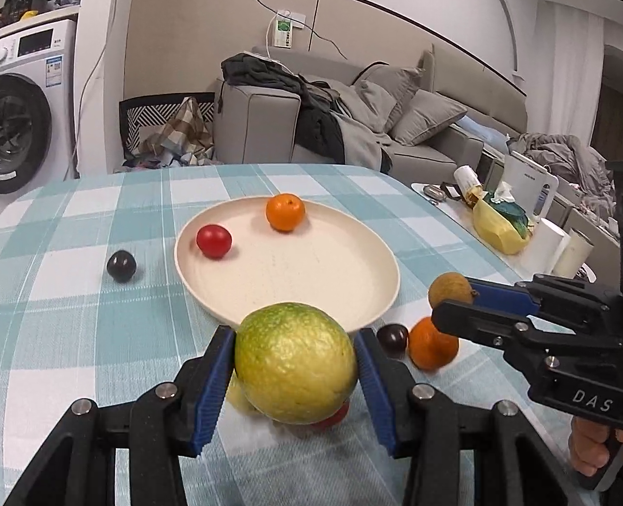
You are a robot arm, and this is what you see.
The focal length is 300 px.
- The yellow bag at (498, 234) is further than the big green-yellow citrus at (296, 362) by how much (m)? Reply in plain English.
- How much farther the yellow bag at (498, 234) is than the big green-yellow citrus at (296, 362) from the camera: 0.588 metres.
- How much farther than the plate at (303, 287) is the point at (82, 160) from the camera (m)? Reply in plain English.
- Compared with the plate at (303, 287), the point at (82, 160) is farther from the lens by 0.717 metres.
- Could you work out the distance between the yellow bag at (498, 234) and the big green-yellow citrus at (296, 362) (m)? Reply in plain English.
- Measured point to point, the yellow bag at (498, 234) and the big green-yellow citrus at (296, 362) are 0.777 metres apart.
- So which is further, the point at (148, 409) or the point at (131, 395)? Reply in plain English.
- Of the point at (148, 409) and the point at (131, 395), the one with the larger depth is the point at (131, 395).
- Identify whichever of the point at (107, 233) and the point at (144, 378) lies farther from the camera. Reply in plain English.
- Comparing how far the point at (107, 233) and the point at (144, 378) are from the camera, the farther is the point at (107, 233).
- At what distance from the camera does the point at (288, 15) appear (m)? Reply in plain English.
- From the lens, the point at (288, 15) is about 1.397 metres away.
- depth from camera for the point at (237, 220)
Give it in m. Reply in plain English.
- The distance from the camera to the point at (237, 220) is 0.352 metres.
